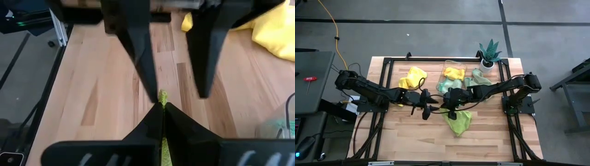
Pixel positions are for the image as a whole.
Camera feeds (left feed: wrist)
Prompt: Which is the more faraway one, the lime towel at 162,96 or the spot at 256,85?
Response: The spot at 256,85

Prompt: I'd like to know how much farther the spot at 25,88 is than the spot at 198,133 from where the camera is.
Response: 1420 mm

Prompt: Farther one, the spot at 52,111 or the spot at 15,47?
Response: The spot at 15,47

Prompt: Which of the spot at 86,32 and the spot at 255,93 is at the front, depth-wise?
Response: The spot at 255,93

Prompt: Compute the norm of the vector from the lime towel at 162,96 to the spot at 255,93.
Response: 258 mm

